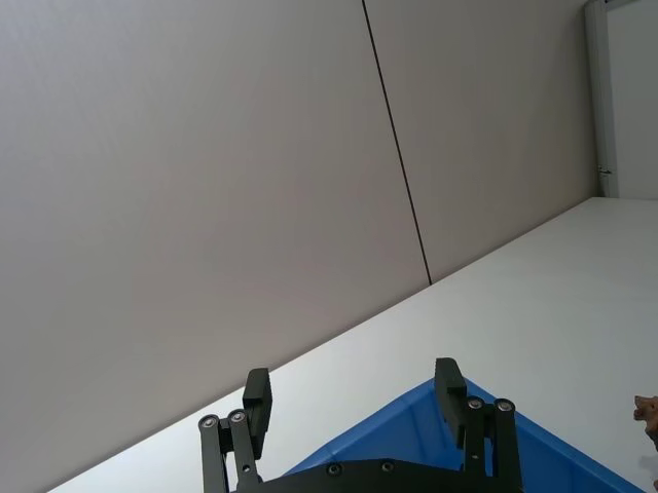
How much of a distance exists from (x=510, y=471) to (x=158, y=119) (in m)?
0.455

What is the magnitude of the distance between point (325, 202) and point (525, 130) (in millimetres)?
397

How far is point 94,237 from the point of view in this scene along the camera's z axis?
1.424 feet

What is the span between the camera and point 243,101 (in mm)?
486

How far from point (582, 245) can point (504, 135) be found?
0.716 ft

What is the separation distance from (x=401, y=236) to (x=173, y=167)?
338mm

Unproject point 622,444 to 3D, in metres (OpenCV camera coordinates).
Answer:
(0.232, 0.163, 0.320)

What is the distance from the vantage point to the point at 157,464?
1.416 feet

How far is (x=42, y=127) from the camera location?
0.401 meters

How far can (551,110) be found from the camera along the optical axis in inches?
28.08

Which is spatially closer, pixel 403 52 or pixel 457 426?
pixel 457 426

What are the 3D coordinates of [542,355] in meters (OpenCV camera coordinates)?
(0.229, 0.125, 0.436)

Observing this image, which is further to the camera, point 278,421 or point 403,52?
point 403,52

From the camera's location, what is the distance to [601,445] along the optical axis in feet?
1.063

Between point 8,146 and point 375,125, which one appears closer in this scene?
point 8,146

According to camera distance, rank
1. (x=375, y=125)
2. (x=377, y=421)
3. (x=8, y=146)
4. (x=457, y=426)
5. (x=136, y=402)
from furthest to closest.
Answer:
(x=375, y=125)
(x=136, y=402)
(x=8, y=146)
(x=377, y=421)
(x=457, y=426)

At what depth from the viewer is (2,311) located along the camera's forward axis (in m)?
0.404

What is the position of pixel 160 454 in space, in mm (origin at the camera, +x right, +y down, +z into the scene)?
(-188, 238, 445)

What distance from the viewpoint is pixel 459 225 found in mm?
668

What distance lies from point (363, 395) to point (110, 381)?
289 millimetres

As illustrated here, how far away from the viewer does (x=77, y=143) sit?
0.416 m

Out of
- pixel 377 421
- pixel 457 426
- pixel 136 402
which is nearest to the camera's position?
pixel 457 426
